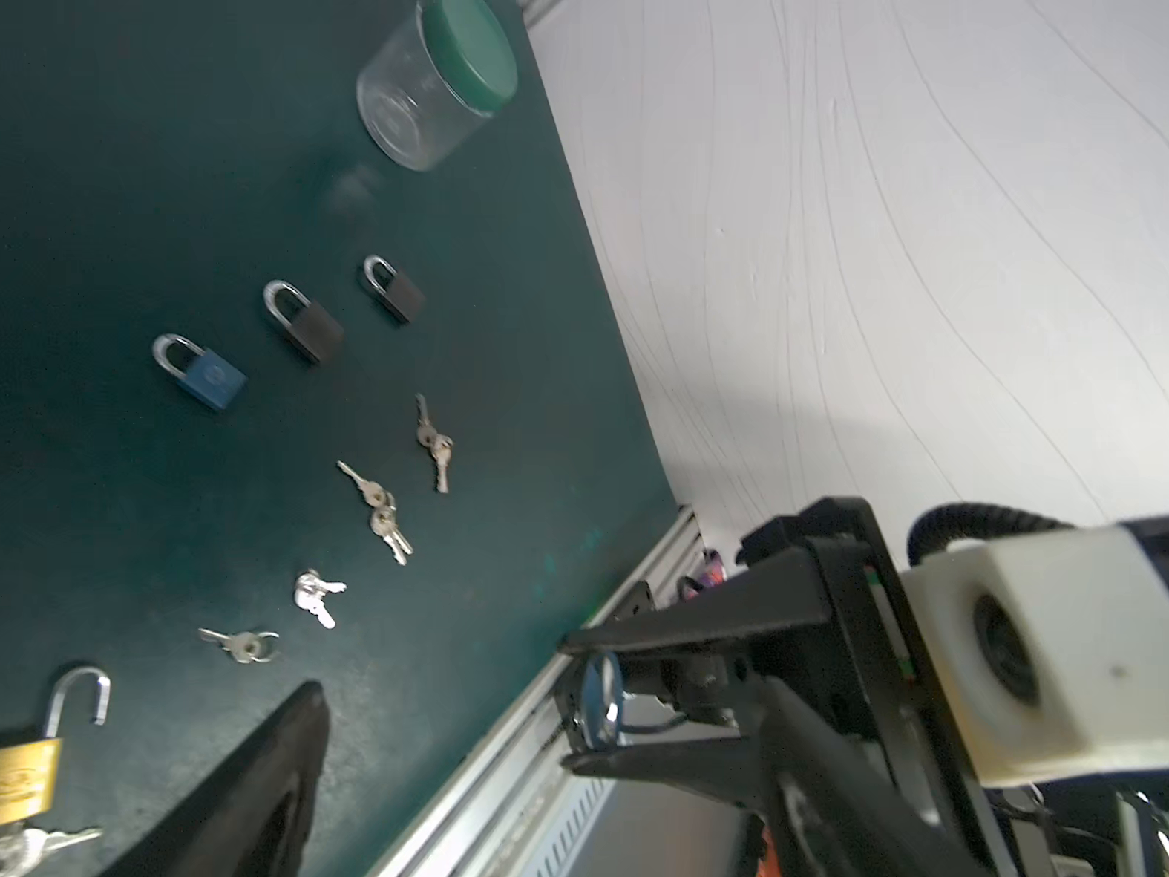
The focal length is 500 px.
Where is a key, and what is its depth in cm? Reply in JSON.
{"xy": [375, 493], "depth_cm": 34.5}
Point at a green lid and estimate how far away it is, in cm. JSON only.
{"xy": [464, 35], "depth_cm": 35.7}
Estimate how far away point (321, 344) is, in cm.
32.8
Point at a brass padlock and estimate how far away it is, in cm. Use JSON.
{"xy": [8, 784], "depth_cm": 18.8}
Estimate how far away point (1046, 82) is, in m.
0.478
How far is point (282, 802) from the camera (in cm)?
8.7
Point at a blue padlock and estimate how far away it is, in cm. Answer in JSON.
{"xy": [211, 379], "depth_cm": 27.3}
